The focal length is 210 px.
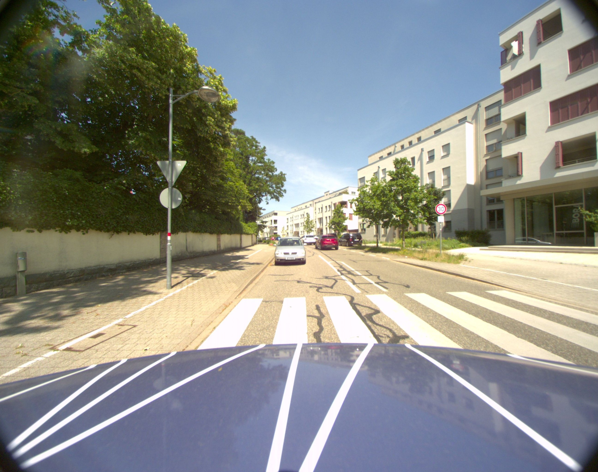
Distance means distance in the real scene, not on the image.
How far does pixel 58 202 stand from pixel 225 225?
10.7 meters

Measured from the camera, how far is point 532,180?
14642mm

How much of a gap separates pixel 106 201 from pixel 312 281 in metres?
7.66

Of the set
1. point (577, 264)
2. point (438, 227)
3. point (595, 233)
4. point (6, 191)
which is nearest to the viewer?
point (6, 191)

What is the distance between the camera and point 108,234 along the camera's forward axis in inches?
292

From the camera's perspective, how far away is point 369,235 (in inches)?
1473

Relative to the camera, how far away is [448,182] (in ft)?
84.5

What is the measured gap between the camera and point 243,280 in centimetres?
746

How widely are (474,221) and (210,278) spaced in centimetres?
2891

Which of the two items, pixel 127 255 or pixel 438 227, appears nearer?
pixel 127 255

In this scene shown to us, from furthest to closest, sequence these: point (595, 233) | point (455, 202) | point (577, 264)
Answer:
point (455, 202)
point (595, 233)
point (577, 264)

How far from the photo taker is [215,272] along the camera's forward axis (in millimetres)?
8944

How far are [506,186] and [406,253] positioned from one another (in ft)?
33.3

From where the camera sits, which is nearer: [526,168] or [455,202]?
[526,168]

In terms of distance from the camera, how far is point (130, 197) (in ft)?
27.8

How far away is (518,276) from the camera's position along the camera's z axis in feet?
23.6

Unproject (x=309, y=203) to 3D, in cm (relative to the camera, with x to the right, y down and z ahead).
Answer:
(308, -1173, 7083)

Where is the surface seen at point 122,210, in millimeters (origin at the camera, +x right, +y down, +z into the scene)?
(-6585, -1040, 7765)

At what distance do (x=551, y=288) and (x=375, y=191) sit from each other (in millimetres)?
13270

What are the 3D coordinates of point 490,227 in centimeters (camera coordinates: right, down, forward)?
(2101, -125, 2317)

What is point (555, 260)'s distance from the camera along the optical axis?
9.97 meters

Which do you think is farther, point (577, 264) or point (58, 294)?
point (577, 264)

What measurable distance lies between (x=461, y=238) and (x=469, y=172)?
8.72 metres
